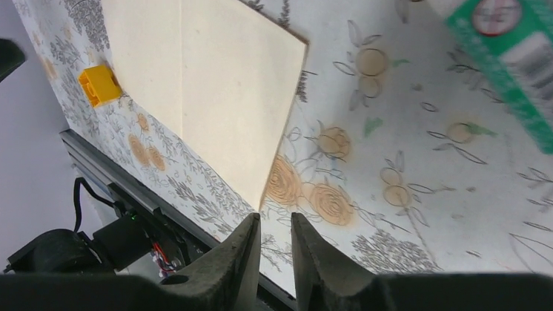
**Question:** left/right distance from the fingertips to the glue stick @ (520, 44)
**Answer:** 6.1 centimeters to the right

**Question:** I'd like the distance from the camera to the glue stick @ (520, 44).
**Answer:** 7.9 centimeters

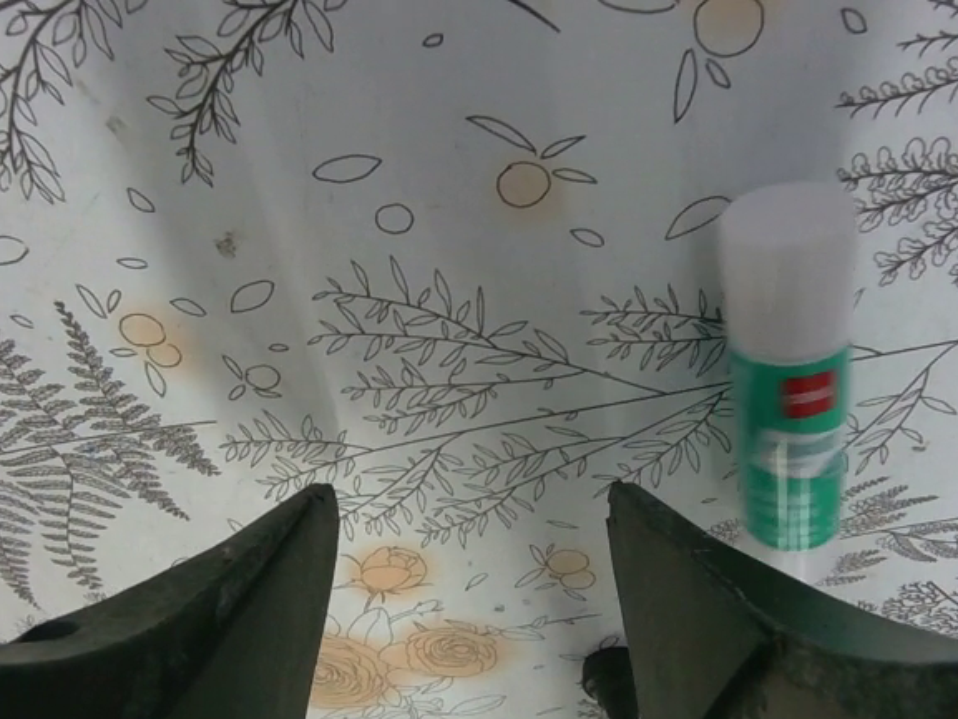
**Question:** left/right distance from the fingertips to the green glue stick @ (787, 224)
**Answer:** 5.2 centimeters to the right

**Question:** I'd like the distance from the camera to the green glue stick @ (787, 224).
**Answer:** 11.7 centimeters

